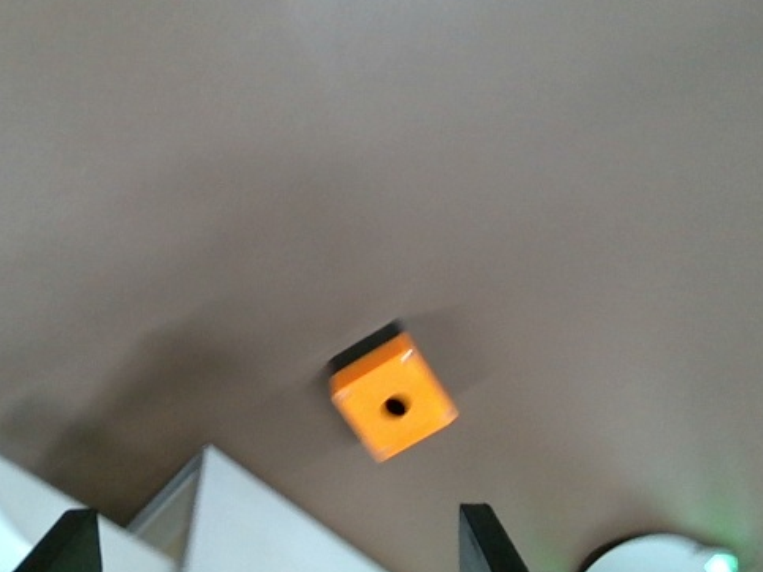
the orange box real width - 80 mm
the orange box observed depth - 491 mm
